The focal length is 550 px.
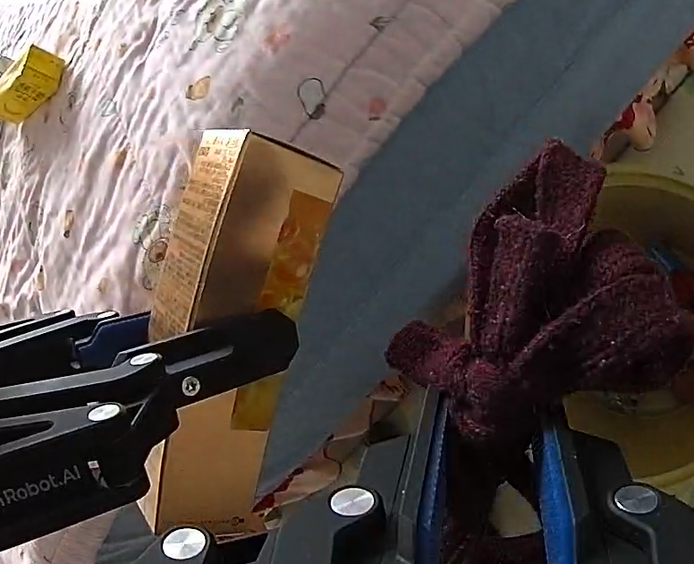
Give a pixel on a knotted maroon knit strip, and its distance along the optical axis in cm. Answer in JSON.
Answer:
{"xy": [551, 304], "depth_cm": 9.6}

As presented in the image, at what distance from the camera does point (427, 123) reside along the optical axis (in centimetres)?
33.0

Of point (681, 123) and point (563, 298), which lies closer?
point (563, 298)

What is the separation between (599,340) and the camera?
0.088 metres

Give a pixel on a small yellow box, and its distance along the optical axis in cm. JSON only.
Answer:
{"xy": [28, 85], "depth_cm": 48.2}

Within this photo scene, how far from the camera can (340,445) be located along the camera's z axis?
76.9 cm

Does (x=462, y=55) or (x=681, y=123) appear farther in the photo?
(x=681, y=123)

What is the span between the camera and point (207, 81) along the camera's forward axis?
33.3 cm

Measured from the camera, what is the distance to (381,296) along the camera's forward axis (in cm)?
47.5

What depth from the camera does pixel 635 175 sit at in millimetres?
420

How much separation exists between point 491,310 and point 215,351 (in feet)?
0.259

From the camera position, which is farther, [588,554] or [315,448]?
[315,448]

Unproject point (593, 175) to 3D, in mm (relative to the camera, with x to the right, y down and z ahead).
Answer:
(48, -21, 99)

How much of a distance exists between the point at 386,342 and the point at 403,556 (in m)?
0.475

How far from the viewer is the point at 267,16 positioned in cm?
30.6

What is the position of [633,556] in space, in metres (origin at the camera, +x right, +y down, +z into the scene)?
(0.038, 0.040, 0.064)

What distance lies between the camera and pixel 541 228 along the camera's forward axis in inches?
3.70

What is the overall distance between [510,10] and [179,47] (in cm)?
23.1
